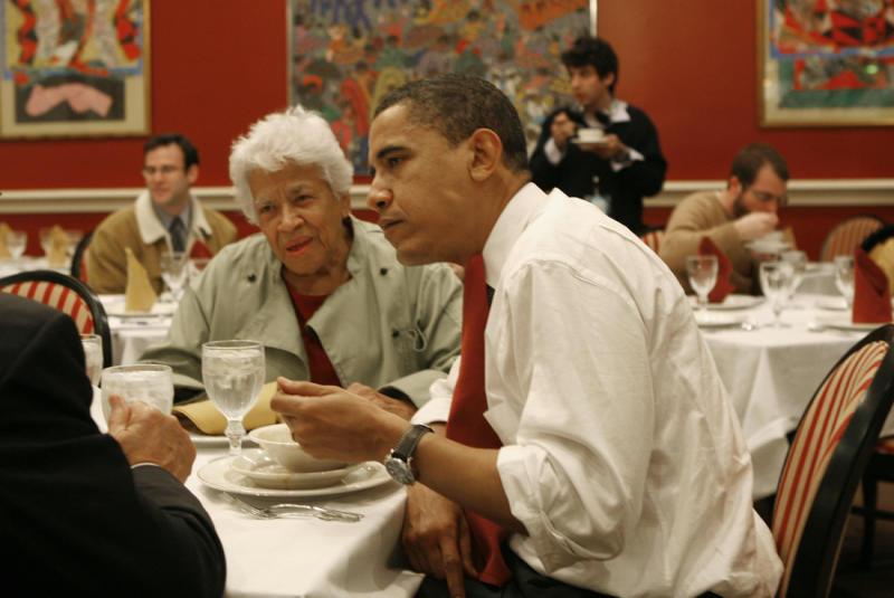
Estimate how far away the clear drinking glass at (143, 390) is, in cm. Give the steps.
Endpoints: (100, 388), (173, 388)
Physical span ≈ 9.8 cm
Span in pixels = 173 - 100 = 73 px
Focal length ≈ 960 px
Depth = focal length * physical span / span in pixels = 960 * 9.8 / 73 = 128.9 cm
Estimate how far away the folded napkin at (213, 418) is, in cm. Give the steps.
Endpoints: (173, 414), (276, 389)
Physical span ≈ 18.4 cm
Span in pixels = sqrt((276 - 173)^2 + (414 - 389)^2) = 106 px
Depth = focal length * physical span / span in pixels = 960 * 18.4 / 106 = 166.6 cm
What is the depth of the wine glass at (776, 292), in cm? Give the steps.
Endpoints: (777, 260), (777, 324)
Physical span ≈ 20.6 cm
Span in pixels = 324 - 260 = 64 px
Depth = focal length * physical span / span in pixels = 960 * 20.6 / 64 = 309.0 cm
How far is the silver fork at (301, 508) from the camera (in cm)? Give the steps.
Endpoints: (229, 502), (362, 518)
Physical span ≈ 17.5 cm
Span in pixels = sqrt((362 - 229)^2 + (518 - 502)^2) = 134 px
Depth = focal length * physical span / span in pixels = 960 * 17.5 / 134 = 125.4 cm
